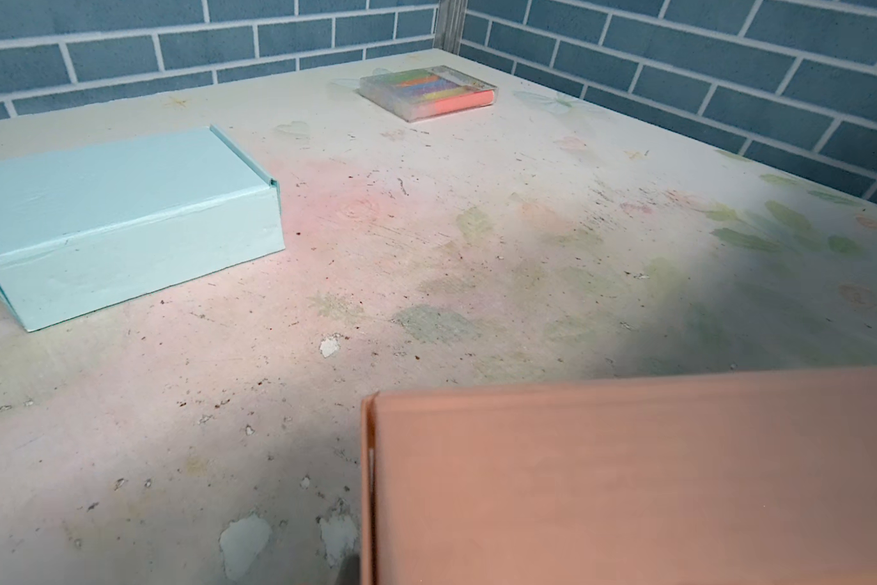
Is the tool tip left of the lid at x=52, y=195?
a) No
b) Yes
a) No
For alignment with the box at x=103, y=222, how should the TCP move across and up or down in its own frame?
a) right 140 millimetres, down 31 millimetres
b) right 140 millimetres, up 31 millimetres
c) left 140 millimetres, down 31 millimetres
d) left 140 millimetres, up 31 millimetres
d) left 140 millimetres, up 31 millimetres
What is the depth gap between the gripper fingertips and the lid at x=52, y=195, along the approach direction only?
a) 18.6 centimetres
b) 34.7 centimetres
a) 18.6 centimetres
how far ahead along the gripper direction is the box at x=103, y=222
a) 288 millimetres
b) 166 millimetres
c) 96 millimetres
b) 166 millimetres
